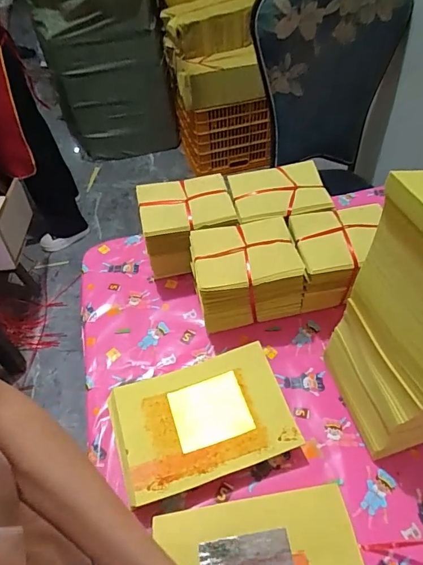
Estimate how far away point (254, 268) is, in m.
0.612
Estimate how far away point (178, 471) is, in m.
0.549
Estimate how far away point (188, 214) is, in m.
0.681
